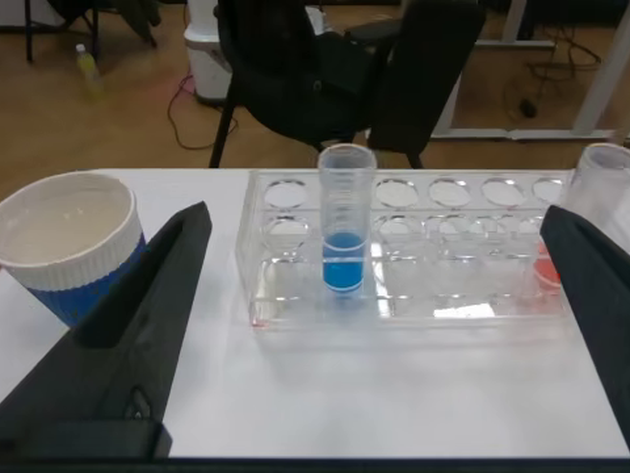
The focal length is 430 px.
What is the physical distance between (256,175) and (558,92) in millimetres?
2156

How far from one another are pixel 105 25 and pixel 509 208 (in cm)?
293.7

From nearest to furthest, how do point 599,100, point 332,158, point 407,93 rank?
1. point 332,158
2. point 407,93
3. point 599,100

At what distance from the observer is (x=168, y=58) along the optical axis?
2.247m

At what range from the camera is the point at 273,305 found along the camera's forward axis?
0.979 feet

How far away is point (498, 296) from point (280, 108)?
2.565 ft

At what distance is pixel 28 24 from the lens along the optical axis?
2180 millimetres

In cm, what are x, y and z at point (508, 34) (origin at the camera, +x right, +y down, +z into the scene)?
(108.6, -112.9, 228.9)

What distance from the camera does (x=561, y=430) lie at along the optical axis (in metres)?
0.235

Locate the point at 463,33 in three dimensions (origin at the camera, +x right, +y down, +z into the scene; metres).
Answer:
(0.304, -0.413, 0.840)

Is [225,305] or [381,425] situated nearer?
[381,425]

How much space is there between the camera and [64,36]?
2.455 m

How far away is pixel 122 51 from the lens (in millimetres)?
2301

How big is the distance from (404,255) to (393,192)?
0.044m

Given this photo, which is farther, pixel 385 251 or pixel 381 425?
pixel 385 251

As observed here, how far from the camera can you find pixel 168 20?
2624 millimetres

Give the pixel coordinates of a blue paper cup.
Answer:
(62, 243)

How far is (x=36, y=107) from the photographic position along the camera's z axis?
191.1 cm
